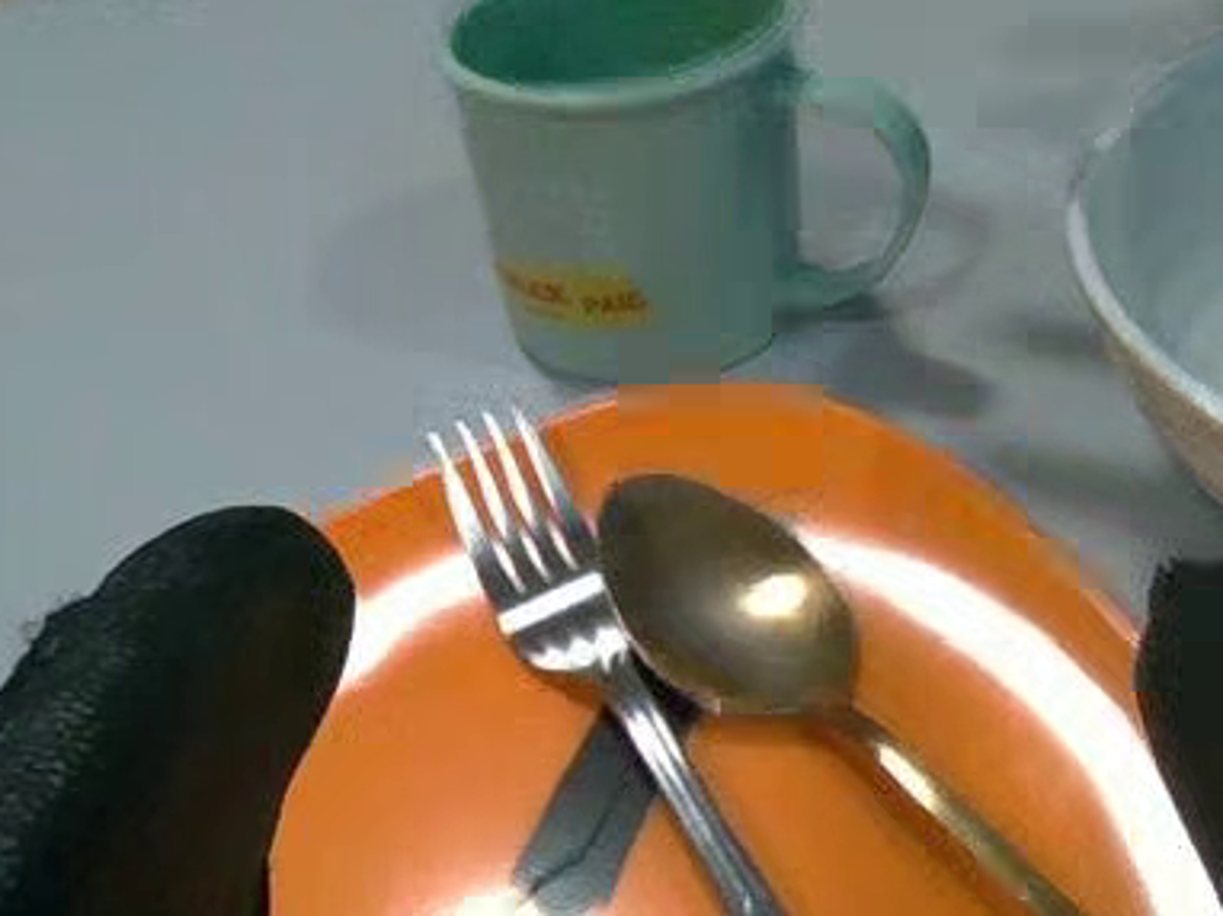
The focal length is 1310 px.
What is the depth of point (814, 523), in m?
0.253
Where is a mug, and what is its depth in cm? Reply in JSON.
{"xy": [664, 206], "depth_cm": 27.1}
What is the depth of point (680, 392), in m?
0.275
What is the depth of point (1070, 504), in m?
0.264
